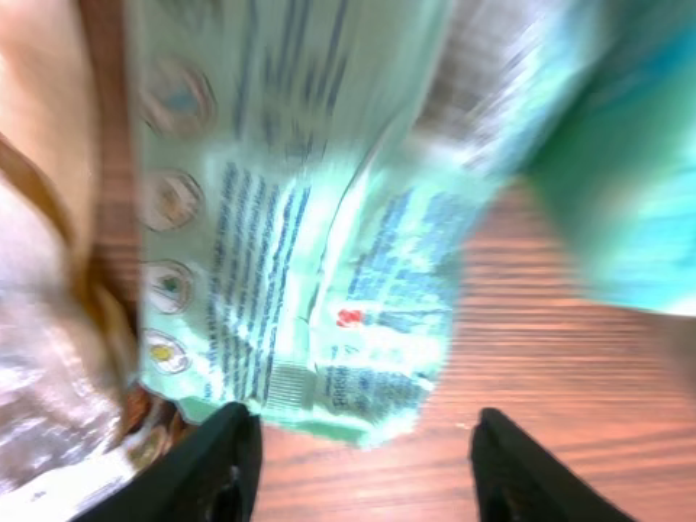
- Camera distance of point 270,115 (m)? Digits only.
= 0.083
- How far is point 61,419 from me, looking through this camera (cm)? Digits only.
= 12.6
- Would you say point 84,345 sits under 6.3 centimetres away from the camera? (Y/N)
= N.
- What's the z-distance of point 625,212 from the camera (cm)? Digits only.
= 6.5
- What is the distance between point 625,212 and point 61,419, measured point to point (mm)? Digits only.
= 140
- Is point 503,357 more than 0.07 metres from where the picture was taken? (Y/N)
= Y.
